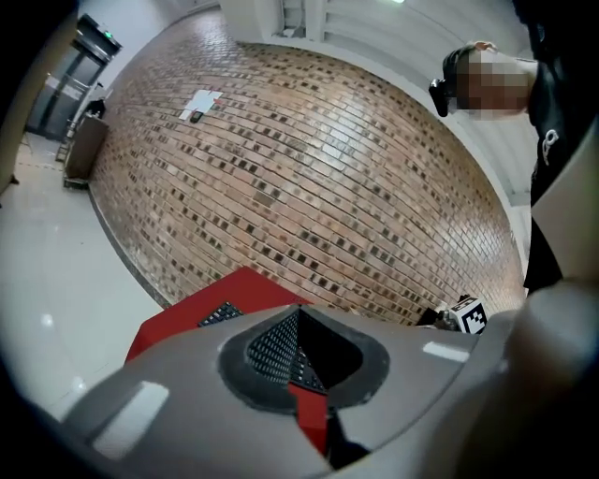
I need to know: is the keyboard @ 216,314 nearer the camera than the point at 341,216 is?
Yes.
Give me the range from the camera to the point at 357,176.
Approx. 28.4 in.
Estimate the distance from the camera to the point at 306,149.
Approx. 28.2 in.
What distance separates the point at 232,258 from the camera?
Approx. 30.0 in.
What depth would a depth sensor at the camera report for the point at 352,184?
Approx. 28.5 in.
